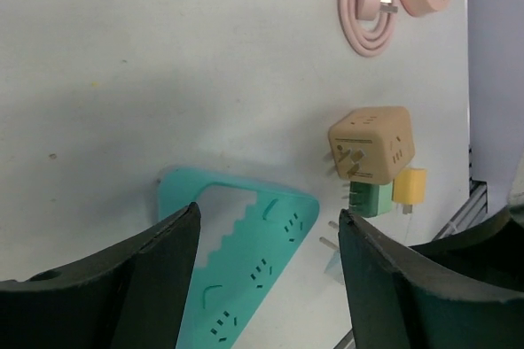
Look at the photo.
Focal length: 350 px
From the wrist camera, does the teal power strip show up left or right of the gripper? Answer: left
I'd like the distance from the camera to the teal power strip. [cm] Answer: 21.7
